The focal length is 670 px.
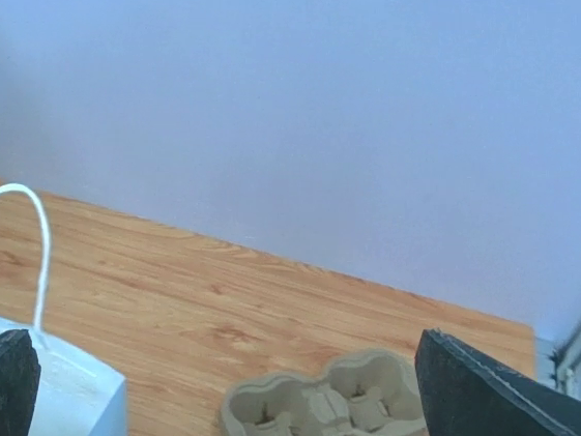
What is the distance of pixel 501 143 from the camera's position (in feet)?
2.380

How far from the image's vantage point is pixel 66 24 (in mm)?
743

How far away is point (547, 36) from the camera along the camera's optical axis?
0.648m

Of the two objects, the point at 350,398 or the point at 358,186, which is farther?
the point at 358,186

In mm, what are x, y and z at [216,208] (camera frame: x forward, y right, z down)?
(865, -97, -11)

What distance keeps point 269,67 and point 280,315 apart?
29.4cm

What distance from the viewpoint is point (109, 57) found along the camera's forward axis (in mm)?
758

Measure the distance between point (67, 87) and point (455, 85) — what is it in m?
0.444

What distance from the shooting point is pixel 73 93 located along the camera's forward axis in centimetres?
79.9

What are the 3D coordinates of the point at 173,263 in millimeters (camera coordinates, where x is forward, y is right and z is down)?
(851, -152, 59)

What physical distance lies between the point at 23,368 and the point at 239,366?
63.3cm

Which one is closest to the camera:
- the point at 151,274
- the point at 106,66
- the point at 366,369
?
the point at 366,369

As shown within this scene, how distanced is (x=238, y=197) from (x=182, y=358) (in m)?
0.218

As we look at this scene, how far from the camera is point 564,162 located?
0.725 metres

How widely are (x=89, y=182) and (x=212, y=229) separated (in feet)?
0.582

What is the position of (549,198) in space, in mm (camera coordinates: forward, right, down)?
(755, 279, -20)

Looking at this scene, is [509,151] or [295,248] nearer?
[509,151]

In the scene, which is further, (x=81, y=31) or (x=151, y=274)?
(x=151, y=274)

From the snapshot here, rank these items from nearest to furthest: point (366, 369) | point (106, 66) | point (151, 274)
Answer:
point (366, 369) → point (106, 66) → point (151, 274)

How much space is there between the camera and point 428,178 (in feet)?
2.534

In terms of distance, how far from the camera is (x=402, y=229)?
2.707ft

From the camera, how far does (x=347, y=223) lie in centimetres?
83.5

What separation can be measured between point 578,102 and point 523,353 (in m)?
0.320
